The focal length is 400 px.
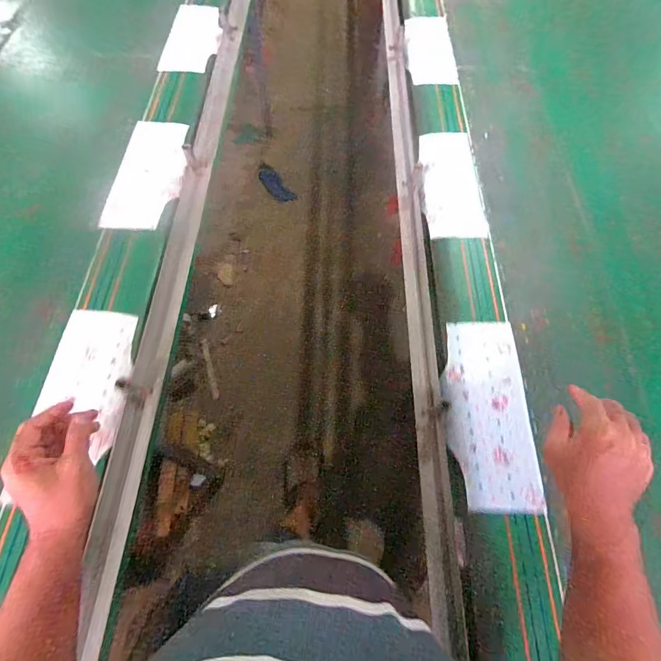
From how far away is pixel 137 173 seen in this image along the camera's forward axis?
89.7 centimetres

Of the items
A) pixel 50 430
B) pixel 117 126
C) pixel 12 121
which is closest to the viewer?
pixel 50 430

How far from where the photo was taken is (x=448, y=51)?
1.156 m

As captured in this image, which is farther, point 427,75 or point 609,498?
point 427,75

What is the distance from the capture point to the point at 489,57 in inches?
44.09

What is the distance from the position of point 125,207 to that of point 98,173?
65.9 cm

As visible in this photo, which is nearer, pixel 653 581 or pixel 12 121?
pixel 653 581

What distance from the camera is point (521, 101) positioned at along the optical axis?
3.452ft

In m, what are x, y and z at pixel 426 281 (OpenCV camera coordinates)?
(0.193, -0.099, 0.802)

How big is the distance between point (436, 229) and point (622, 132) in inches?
23.20

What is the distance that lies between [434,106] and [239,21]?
65.0 centimetres

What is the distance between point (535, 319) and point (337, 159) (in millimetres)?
1728

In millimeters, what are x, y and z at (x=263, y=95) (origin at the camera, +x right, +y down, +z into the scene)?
(-356, -1250, 2122)

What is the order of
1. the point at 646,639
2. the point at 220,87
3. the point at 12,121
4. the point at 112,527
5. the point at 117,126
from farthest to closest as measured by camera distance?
the point at 117,126 > the point at 12,121 > the point at 220,87 > the point at 112,527 > the point at 646,639

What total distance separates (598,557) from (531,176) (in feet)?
2.662

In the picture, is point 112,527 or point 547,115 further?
point 547,115

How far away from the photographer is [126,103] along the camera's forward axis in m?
1.385

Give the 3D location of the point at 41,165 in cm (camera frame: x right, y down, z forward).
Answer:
(-90.6, -51.6, 124.9)

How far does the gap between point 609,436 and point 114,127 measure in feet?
5.385

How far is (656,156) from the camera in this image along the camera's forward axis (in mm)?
992

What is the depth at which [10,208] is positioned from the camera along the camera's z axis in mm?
1105

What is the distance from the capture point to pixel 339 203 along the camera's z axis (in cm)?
205.6

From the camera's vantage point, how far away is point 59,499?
1.392ft
